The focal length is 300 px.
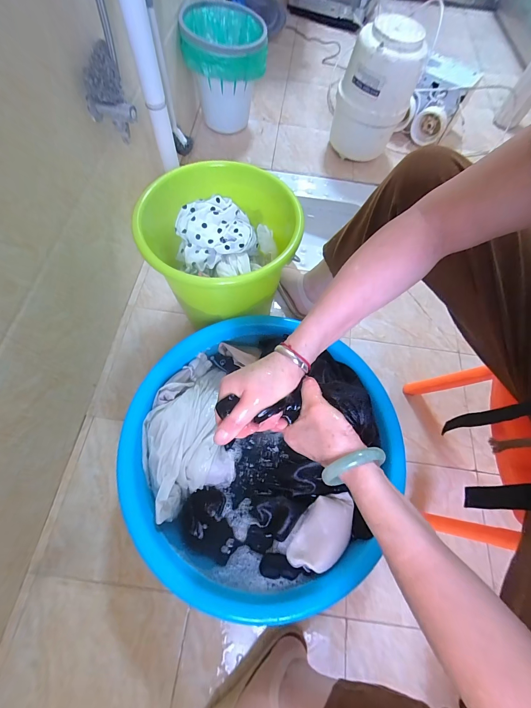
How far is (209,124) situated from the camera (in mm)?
1126

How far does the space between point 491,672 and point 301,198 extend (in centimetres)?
113.1

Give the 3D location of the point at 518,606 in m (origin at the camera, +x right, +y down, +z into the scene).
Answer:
(0.274, 0.272, 0.329)

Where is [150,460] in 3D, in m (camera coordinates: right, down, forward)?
(-0.198, 0.183, 0.518)

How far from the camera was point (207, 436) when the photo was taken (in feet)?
1.762

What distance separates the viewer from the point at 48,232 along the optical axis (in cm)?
49.4

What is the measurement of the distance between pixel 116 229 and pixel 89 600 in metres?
0.770

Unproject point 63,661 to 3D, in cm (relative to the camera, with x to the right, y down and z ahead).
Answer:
(-35.4, 53.7, 53.9)

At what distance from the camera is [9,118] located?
0.400m

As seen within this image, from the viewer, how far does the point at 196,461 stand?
0.519 m

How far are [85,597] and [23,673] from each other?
12.9 cm

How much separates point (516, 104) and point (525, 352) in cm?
135.9

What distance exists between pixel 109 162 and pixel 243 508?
0.748m

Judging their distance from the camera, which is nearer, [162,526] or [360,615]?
[162,526]

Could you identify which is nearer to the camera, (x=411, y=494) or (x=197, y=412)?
(x=197, y=412)

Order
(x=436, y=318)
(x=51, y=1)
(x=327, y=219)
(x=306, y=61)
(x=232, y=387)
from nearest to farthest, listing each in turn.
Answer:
(x=232, y=387)
(x=51, y=1)
(x=436, y=318)
(x=327, y=219)
(x=306, y=61)

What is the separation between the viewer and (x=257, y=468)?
0.542 m

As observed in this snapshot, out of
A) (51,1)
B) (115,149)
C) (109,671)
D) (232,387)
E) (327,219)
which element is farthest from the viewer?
(327,219)

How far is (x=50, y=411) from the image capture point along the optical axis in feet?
1.873

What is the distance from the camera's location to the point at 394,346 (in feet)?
2.647

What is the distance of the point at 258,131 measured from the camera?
1099 mm

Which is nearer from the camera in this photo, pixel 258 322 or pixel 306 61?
pixel 258 322

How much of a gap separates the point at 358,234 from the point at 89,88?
546mm
